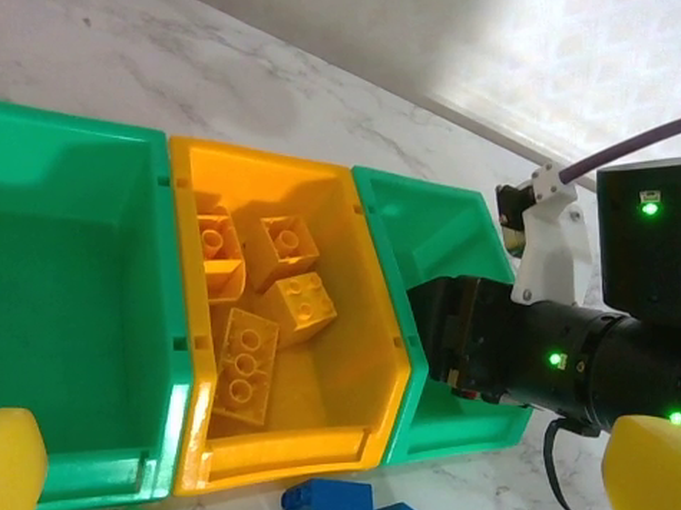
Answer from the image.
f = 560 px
Measured along the approach axis, the fingertips are short of the green bin near 5,285 by 7 inches.
In this image, the depth of the yellow-orange bin near 341,386 is roughly 13 inches.
To center on the green bin near 5,285, the arm must translate left.
From the hand's current position, the yellow-orange bin near 341,386 is to the right.
